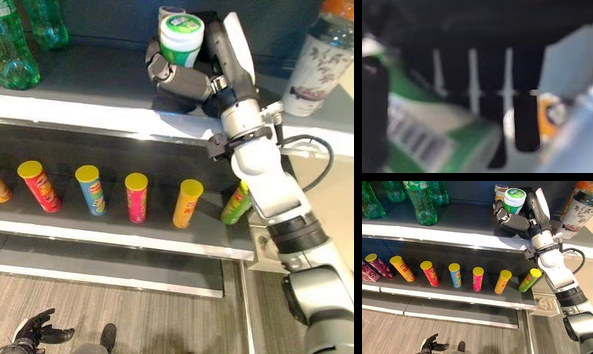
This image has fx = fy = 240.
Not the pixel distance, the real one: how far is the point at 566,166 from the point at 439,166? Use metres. 0.047 m
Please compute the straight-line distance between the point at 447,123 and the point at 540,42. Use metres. 0.047 m
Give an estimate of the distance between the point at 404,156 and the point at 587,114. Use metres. 0.069 m
